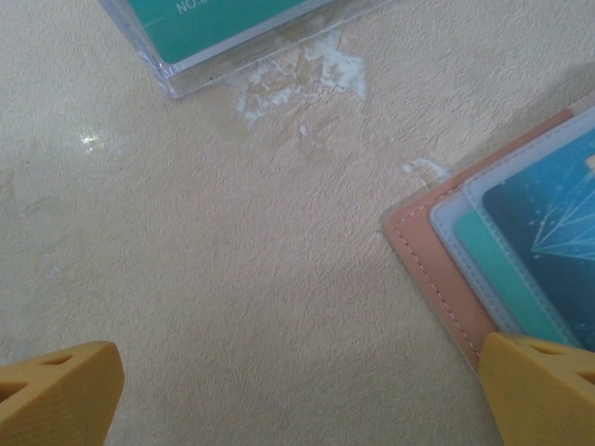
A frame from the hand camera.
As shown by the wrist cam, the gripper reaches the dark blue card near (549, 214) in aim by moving up.
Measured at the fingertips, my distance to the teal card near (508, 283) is 0.06m.
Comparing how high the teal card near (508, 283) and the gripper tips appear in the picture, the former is higher.
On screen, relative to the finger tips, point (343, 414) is lower.
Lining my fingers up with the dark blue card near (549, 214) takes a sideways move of 0.06m to the right.
